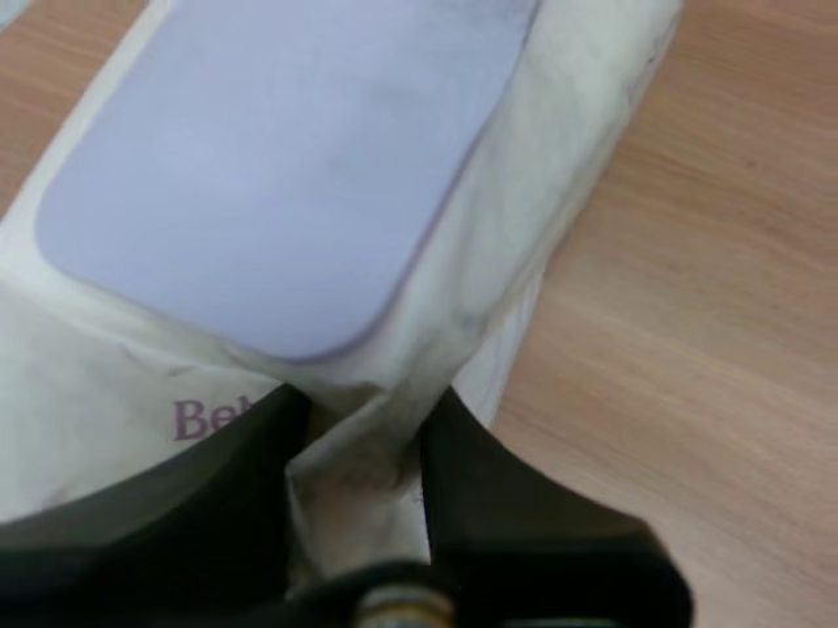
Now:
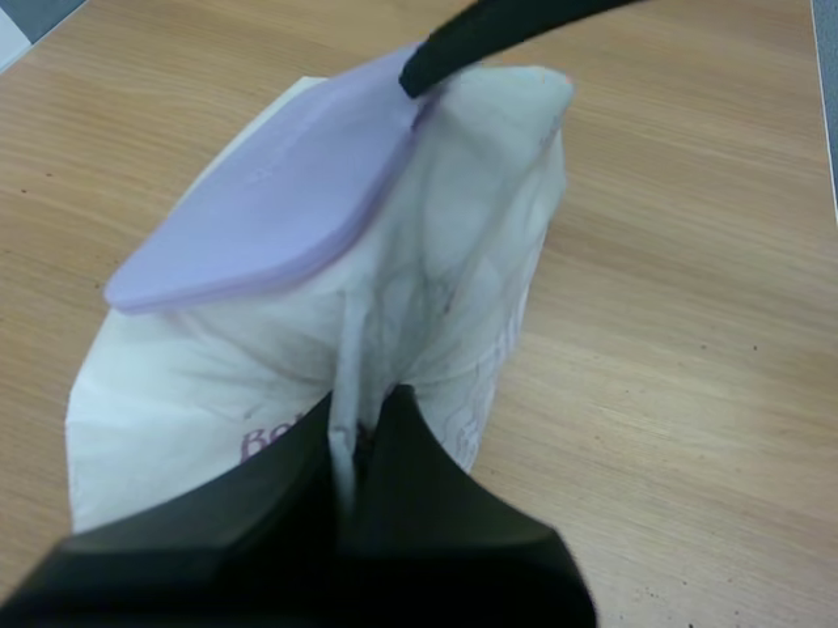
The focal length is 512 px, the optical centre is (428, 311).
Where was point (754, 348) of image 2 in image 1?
out of view
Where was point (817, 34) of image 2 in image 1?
out of view
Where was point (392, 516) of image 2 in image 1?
on the gripper
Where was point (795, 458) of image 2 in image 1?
out of view
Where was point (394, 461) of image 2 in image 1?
on the gripper
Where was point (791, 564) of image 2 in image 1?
out of view
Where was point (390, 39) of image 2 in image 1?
out of view
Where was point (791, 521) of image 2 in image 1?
out of view
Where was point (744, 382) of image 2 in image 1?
out of view
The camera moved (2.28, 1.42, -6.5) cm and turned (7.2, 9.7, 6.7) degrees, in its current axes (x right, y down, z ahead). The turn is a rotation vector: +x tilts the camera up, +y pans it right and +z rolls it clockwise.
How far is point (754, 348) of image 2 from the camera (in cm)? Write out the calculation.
Same point in image 1: out of view, so can't triangulate
Depth by eye ≈ 23.0 cm
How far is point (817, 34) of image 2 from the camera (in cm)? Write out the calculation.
Same point in image 1: out of view, so can't triangulate
Depth by eye ≈ 36.3 cm
